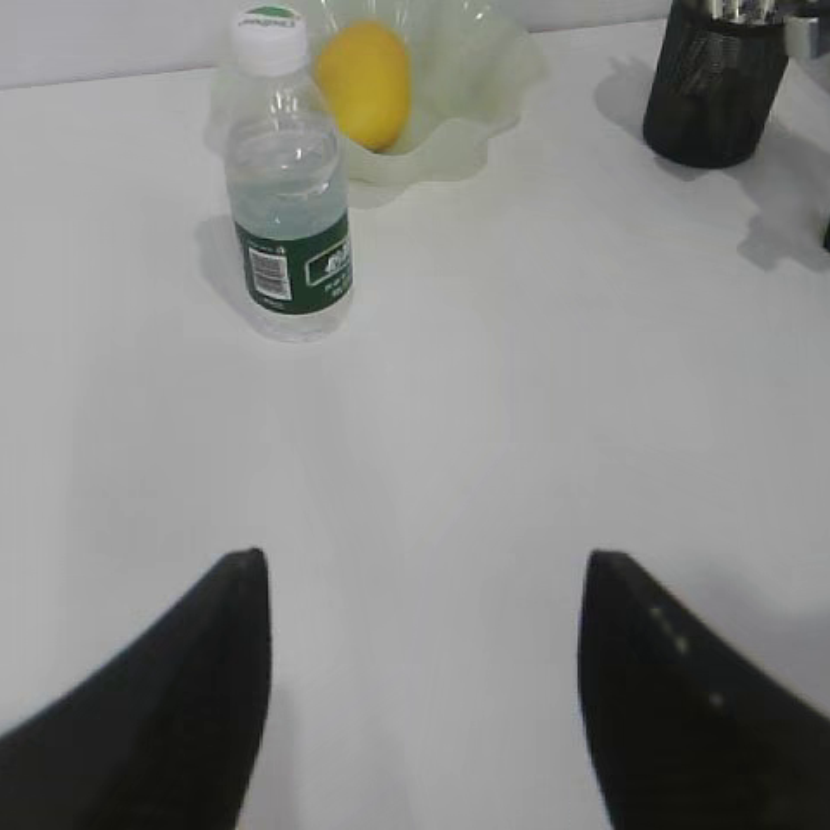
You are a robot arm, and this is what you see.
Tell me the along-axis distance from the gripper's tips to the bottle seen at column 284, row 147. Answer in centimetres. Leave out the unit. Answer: 30.6
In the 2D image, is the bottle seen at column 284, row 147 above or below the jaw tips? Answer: above
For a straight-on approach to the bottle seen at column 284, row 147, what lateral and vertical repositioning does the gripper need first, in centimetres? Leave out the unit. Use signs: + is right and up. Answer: (-6.0, 3.7)
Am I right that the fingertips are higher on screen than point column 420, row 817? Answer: yes
